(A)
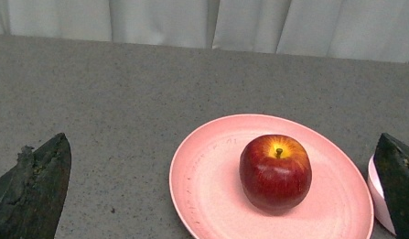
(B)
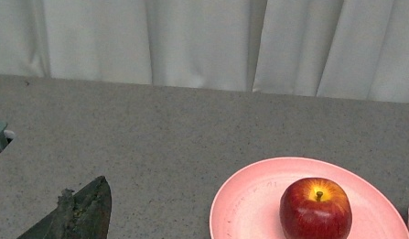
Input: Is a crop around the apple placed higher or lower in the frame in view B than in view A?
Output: Lower
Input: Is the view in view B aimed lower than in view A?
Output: No
